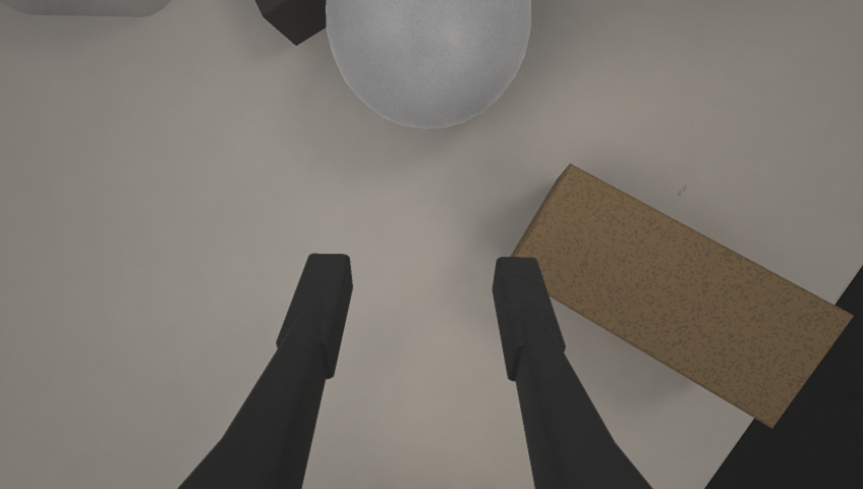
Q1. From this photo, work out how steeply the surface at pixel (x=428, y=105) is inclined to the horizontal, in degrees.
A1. 65

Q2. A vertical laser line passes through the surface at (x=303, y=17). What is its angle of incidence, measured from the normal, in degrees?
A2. 90

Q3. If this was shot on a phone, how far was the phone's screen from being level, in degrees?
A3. 11

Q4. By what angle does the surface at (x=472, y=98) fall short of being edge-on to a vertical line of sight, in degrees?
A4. 14

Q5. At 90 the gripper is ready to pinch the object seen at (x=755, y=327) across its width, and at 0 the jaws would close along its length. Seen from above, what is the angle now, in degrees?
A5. 29

